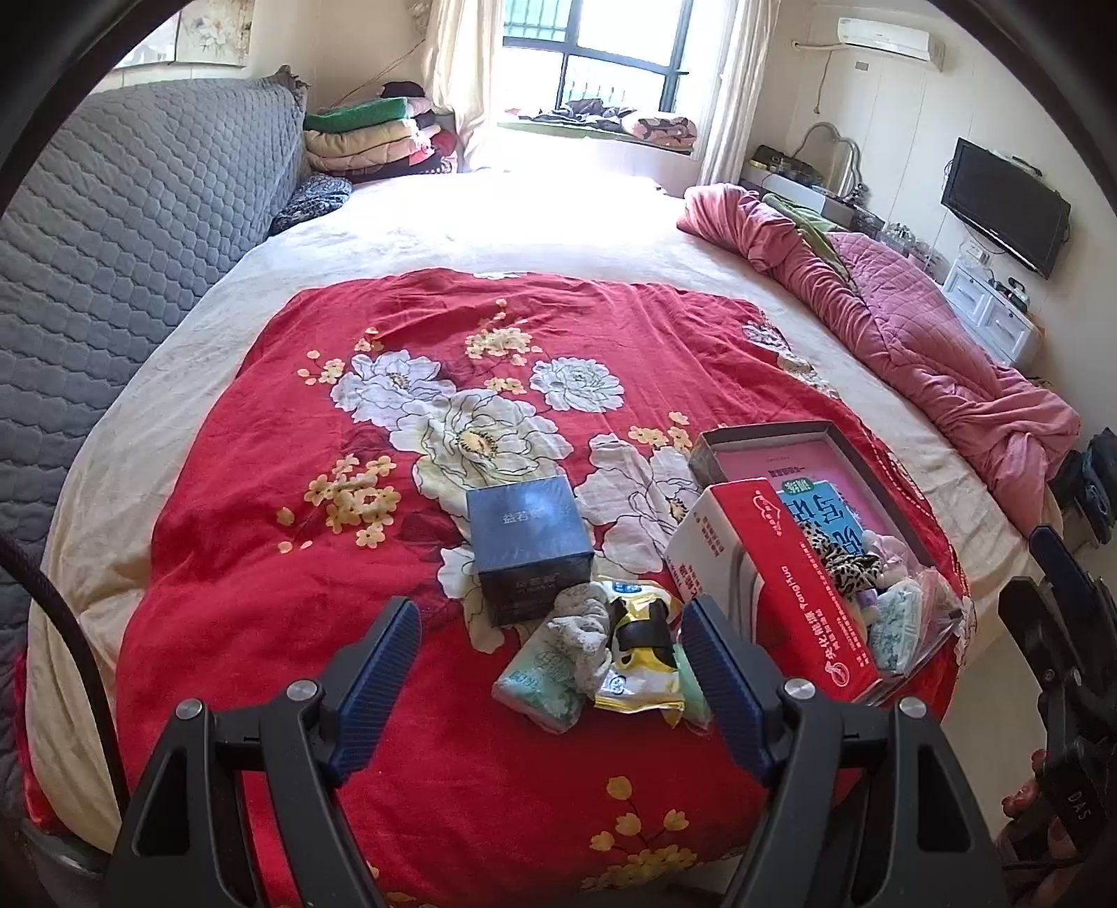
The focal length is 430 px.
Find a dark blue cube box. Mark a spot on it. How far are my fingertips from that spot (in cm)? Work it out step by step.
Where the fingertips would meet: at (553, 600), depth ≈ 13.1 cm
Dark blue cube box: at (528, 545), depth ≈ 26.4 cm
Forward = object depth − fingertip depth = 26.4 − 13.1 = 13.3 cm
Right of the fingertips ≈ -1.6 cm
Down from the fingertips ≈ 0.1 cm
Distance = √(forward² + right² + down²) = √(13.3² + (-1.6)² + 0.1²) = 13.4 cm
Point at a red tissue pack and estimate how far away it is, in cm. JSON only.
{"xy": [789, 594], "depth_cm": 22.9}
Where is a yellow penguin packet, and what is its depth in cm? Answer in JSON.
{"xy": [639, 657], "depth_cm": 23.6}
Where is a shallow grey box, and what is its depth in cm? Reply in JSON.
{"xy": [768, 436], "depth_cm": 43.7}
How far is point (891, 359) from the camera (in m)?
0.62
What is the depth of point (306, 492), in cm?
33.3
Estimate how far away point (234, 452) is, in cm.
33.6
